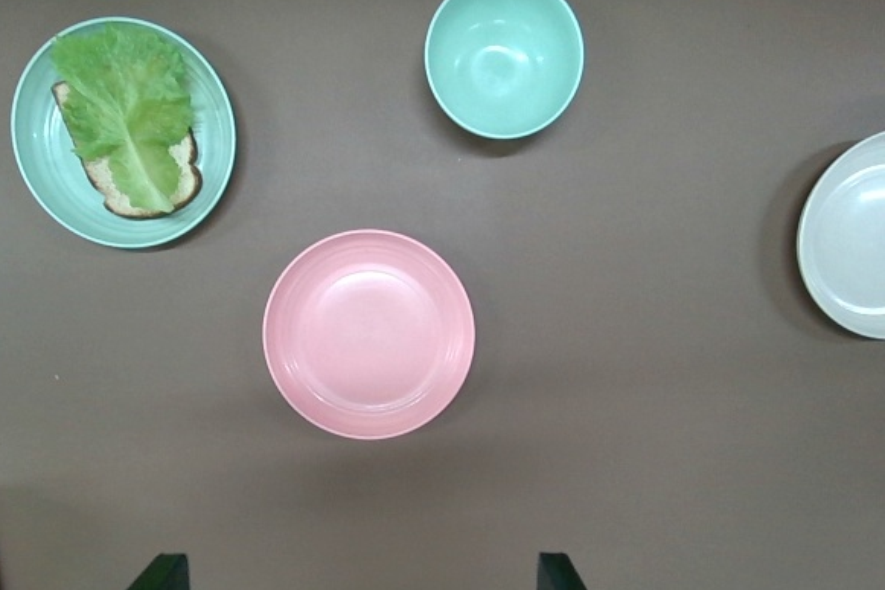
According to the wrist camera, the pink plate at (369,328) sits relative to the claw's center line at 1.6in up.
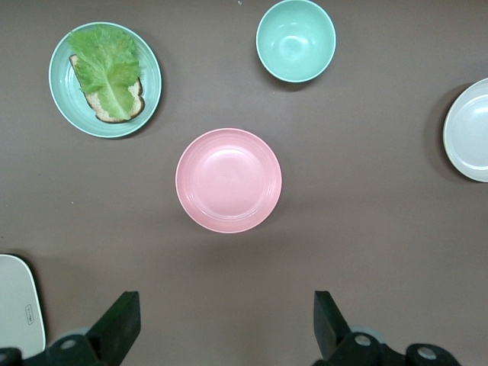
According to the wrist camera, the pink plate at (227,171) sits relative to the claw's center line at 2.2in up.
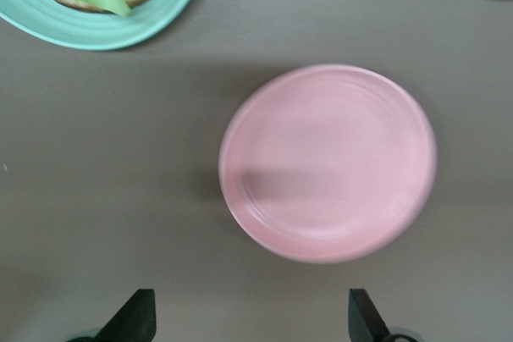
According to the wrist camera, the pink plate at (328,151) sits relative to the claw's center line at 2.7in up.
